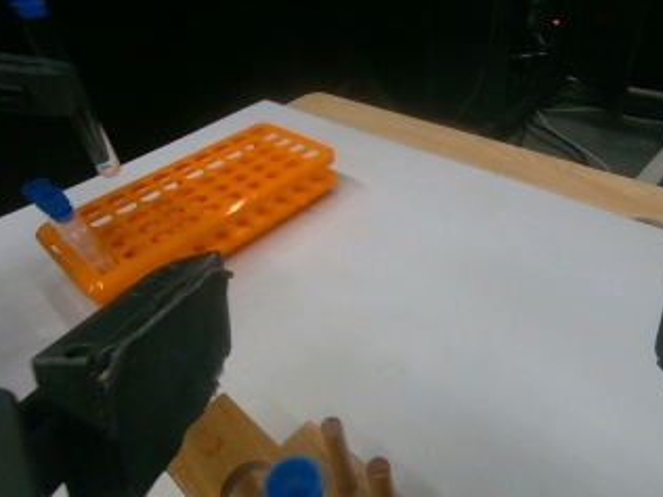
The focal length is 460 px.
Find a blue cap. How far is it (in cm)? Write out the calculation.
Location: (296, 474)
Endpoints: (267, 476), (319, 476)
Size in pixels = 319 - 267 = 52 px
Physical size: about 1.5 cm
Distance = focal length * physical size / size in pixels = 460 * 1.5 / 52 = 13.3 cm
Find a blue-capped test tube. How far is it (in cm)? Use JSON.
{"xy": [45, 196], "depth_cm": 29.1}
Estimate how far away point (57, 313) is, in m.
0.372
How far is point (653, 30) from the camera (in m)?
1.808
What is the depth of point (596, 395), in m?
0.277
